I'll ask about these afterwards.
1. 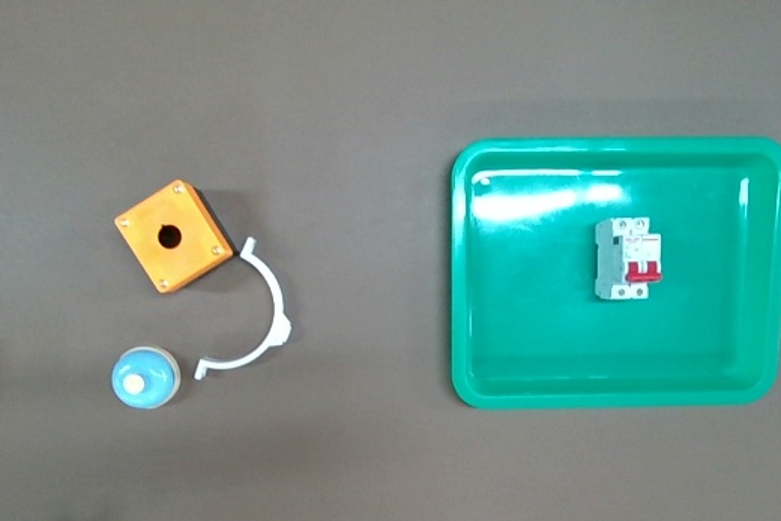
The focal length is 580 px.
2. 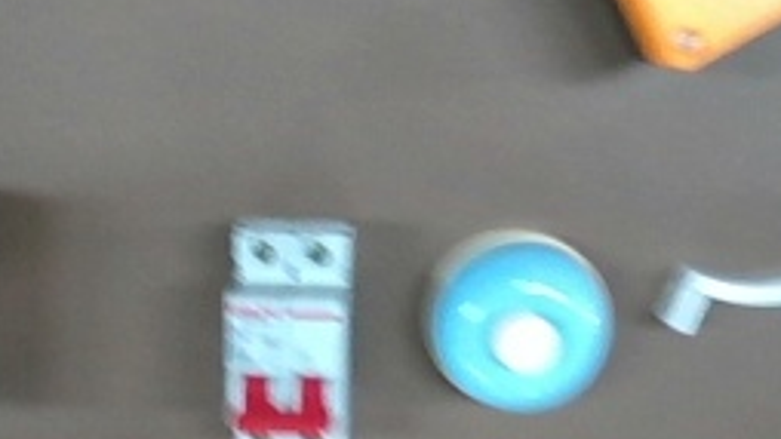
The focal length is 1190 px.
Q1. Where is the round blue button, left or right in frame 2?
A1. Right

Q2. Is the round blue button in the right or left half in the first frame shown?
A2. Left

